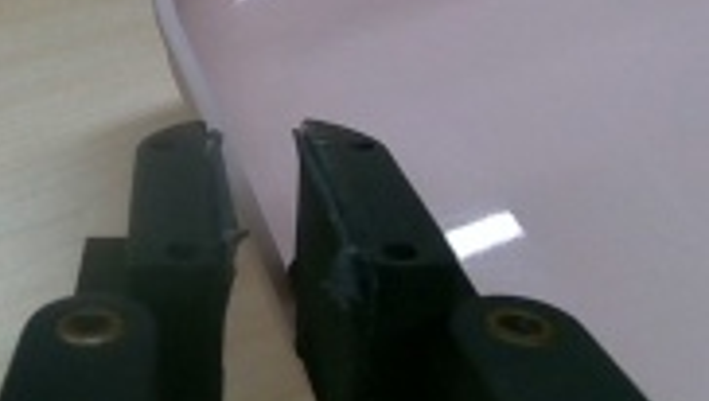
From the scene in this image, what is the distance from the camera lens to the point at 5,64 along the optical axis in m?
0.207

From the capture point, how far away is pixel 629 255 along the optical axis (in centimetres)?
18.8

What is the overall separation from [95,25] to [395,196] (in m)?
0.154

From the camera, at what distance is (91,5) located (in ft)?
0.716

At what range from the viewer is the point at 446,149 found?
179 millimetres

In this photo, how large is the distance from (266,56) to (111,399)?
0.115 meters

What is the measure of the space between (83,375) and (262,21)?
0.380ft

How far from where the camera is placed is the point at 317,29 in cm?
17.3

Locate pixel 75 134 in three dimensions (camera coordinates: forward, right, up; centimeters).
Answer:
(21.1, -7.3, 1.7)

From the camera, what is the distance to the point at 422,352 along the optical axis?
8.2 centimetres

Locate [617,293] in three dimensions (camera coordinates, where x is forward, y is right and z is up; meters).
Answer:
(0.186, 0.051, -0.018)

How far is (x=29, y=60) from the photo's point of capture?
210 millimetres

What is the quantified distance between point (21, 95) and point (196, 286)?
0.151m

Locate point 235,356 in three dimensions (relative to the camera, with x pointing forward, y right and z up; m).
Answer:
(0.218, -0.031, -0.040)

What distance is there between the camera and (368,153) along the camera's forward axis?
0.322ft

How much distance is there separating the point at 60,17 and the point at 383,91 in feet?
0.315

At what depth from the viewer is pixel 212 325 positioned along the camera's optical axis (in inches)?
3.15
